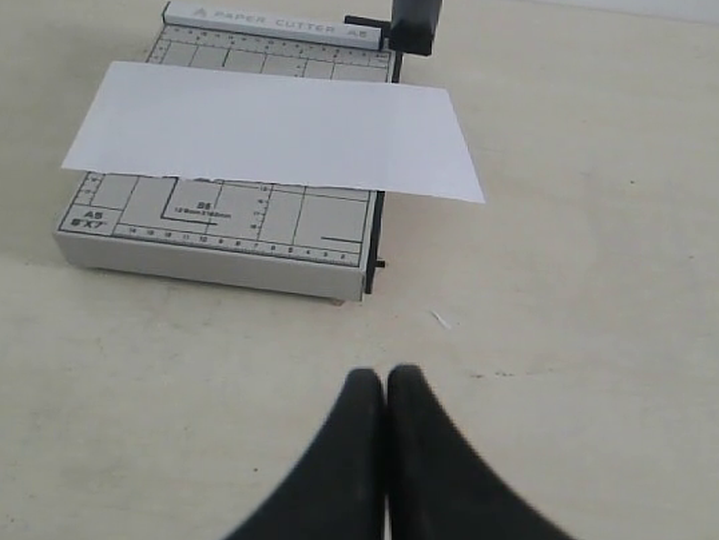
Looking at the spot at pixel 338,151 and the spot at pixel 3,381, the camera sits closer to the spot at pixel 3,381.
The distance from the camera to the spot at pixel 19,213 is 434 mm.
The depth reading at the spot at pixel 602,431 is 362 mm.
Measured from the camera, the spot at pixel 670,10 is 592 mm away.
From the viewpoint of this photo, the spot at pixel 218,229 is 386 mm away.
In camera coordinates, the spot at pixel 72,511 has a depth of 330 mm.
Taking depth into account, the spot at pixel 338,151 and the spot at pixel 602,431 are 229 mm apart.
